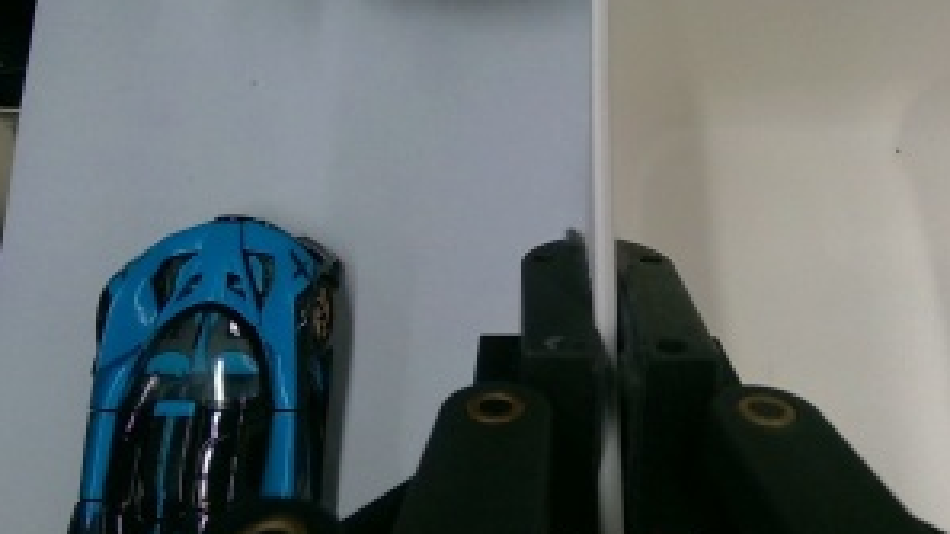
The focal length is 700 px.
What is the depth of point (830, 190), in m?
0.225
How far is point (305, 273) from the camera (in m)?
0.213
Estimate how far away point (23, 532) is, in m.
0.215
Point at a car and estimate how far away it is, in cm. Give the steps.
Position in the image: (212, 366)
Opposite edges: (90, 411), (323, 450)
Span in the image = √((323 − 90)² + (450 − 411)²) = 236 px
Actual span ≈ 6.8 cm
Depth = focal length × actual span ÷ span in the image = 700 × 6.8 ÷ 236 = 20.2 cm
